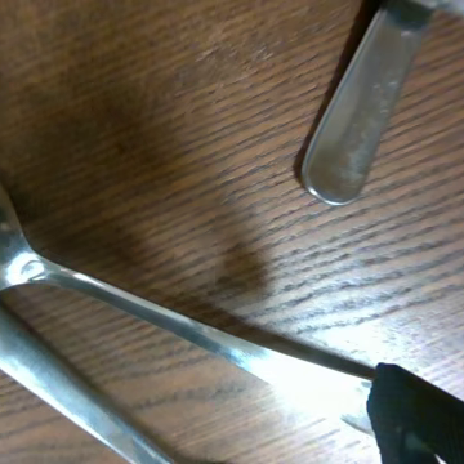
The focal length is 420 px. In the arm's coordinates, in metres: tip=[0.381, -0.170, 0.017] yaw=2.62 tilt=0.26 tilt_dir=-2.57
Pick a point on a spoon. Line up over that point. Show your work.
Spoon: at (342, 150)
Going straight down, the gripper lands at: (159, 335)
Offset right in the image ≈ 0.050 m
Offset up in the image ≈ 0.052 m
Image right, in the arm's axes = (cos(yaw), sin(yaw)) = (cos(2.62), sin(2.62)) = (-0.867, 0.498)
Image up, in the arm's axes = (-sin(yaw), cos(yaw)) = (-0.498, -0.867)
Move = offset right · image right + offset up · image up = 0.050 · (-0.867, 0.498) + 0.052 · (-0.498, -0.867) = (-0.069, -0.020) m
Goal = tip + move = (0.381, -0.170) + (-0.069, -0.020) = (0.312, -0.190) m
Distance to move = √((-0.069)² + (-0.020)²) = 0.072 m
Lined up before moving (within 0.02 m)? 0.072 ≥ 0.02, so no
